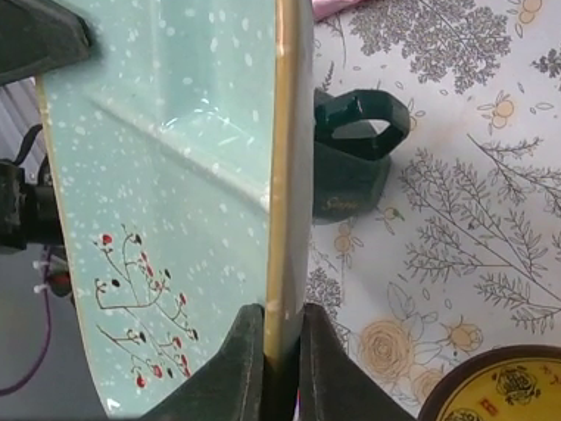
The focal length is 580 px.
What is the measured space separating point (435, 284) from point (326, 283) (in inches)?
3.25

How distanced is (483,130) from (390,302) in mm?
120

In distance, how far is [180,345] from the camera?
202mm

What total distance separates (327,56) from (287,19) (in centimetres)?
33.0

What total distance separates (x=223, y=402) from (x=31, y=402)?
680 millimetres

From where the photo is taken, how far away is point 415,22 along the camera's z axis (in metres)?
0.376

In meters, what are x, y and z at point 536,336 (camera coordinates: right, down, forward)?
(0.139, 0.068, 0.306)

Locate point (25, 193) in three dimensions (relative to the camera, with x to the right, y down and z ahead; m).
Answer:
(-0.245, -0.016, 0.560)

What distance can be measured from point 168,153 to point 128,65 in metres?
0.030

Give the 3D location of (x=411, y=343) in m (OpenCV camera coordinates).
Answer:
(0.082, 0.083, 0.355)

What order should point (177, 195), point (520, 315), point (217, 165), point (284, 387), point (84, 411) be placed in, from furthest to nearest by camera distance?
point (84, 411) → point (520, 315) → point (177, 195) → point (217, 165) → point (284, 387)

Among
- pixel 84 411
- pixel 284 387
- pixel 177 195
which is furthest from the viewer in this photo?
pixel 84 411

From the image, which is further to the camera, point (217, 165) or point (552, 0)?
point (552, 0)

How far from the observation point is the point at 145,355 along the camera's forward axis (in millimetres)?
219

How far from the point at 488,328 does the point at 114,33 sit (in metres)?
0.254

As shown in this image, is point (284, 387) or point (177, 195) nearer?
point (284, 387)

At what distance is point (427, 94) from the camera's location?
0.365m

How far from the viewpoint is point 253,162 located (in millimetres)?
152

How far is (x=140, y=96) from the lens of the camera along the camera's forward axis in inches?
7.00

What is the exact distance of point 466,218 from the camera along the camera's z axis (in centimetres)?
34.0

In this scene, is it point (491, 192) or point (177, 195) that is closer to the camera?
point (177, 195)

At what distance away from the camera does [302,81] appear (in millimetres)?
108

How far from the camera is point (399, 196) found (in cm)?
37.1
